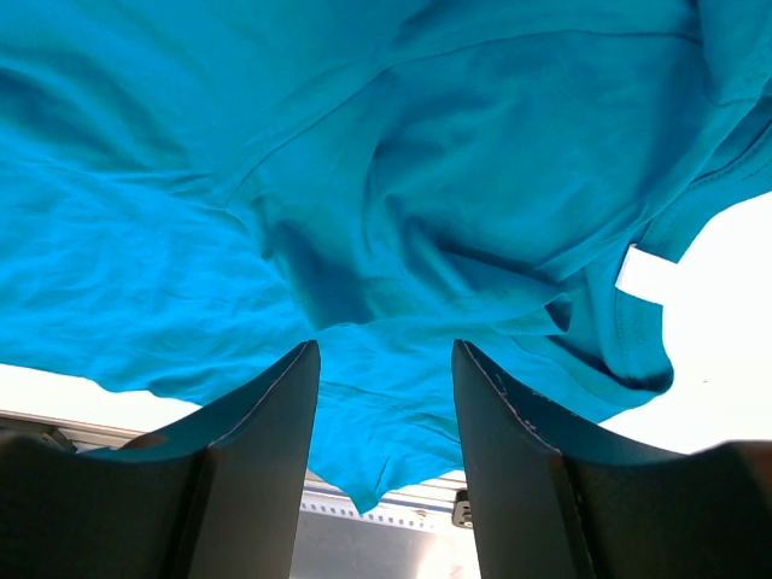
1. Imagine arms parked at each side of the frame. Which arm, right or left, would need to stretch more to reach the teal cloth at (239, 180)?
Right
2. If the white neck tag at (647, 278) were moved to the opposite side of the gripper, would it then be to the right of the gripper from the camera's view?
No
